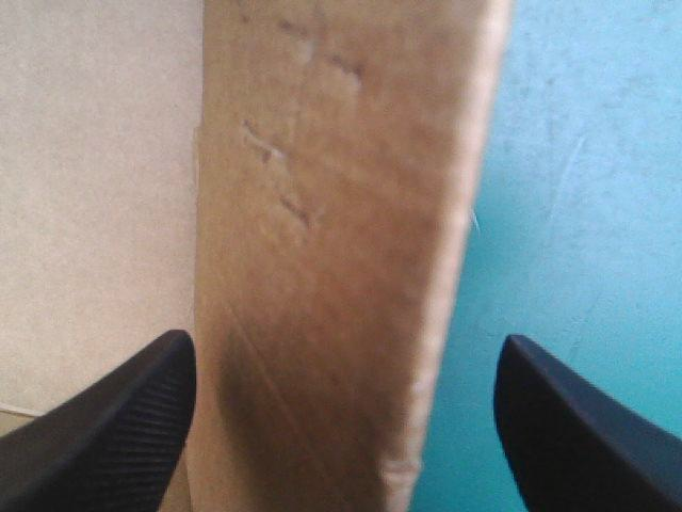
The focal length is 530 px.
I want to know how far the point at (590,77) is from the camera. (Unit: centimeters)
The point at (590,77) sits about 14.6 centimeters away.
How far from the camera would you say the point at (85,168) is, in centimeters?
It's 16.8 centimeters away.
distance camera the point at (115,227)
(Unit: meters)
Its depth is about 0.173 meters.
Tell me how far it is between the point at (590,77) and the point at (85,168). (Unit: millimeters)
Approximately 153 millimeters.
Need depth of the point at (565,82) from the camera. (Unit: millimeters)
148 millimeters or so.
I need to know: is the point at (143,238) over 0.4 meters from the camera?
no
